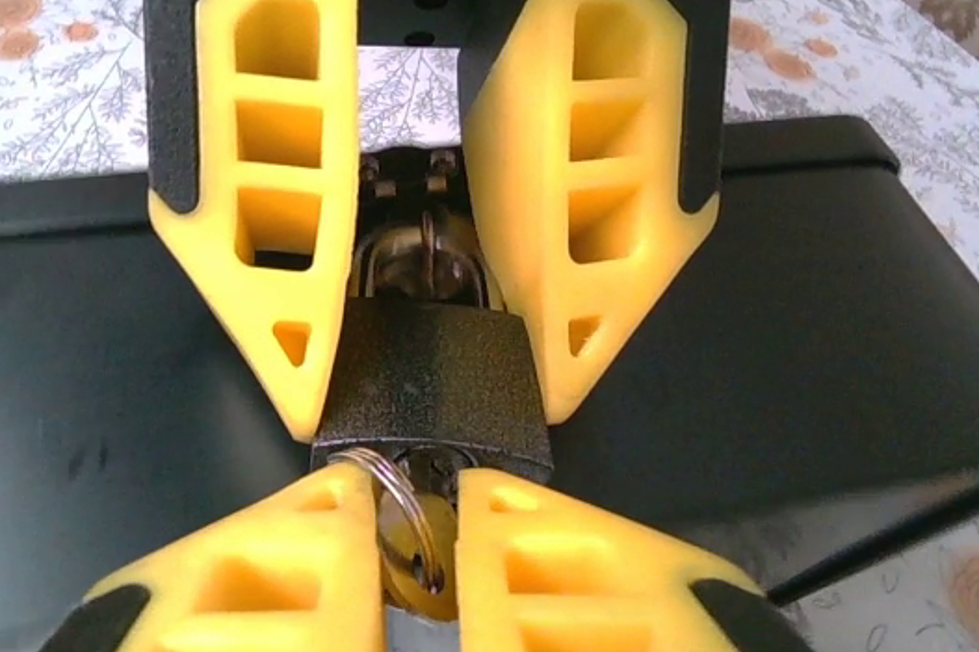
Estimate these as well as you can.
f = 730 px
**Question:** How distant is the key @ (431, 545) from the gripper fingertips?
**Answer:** About 0.8 centimetres.

